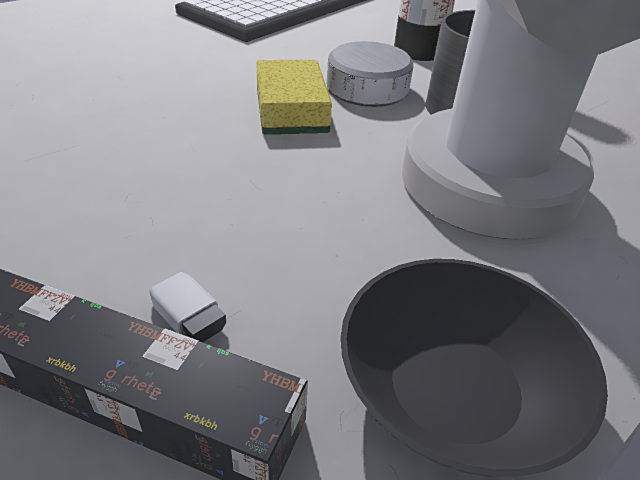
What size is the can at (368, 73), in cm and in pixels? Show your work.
Real size ≈ 8.2 cm
Endpoints: (327, 69), (411, 78)
Size in the image = √((411 - 327)² + (78 - 69)²) = 84 px
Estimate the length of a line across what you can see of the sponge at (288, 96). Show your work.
Real size ≈ 6.1 cm
Endpoints: (258, 97), (328, 95)
Size in the image = √((328 - 258)² + (97 - 95)²) = 70 px
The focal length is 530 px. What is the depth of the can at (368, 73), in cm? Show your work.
Depth = focal length × real size / size in the image = 530 × 8.2 / 84 = 51.7 cm
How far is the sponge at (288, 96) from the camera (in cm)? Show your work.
Depth = focal length × real size / size in the image = 530 × 6.1 / 70 = 46.2 cm
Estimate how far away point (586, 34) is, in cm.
28.8
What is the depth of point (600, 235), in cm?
38.3
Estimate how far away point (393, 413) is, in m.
0.255
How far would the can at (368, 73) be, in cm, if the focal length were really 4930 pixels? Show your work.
Depth = focal length × real size / size in the image = 4930 × 8.2 / 84 = 481.3 cm
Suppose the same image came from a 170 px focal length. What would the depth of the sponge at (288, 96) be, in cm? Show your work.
Depth = focal length × real size / size in the image = 170 × 6.1 / 70 = 14.8 cm
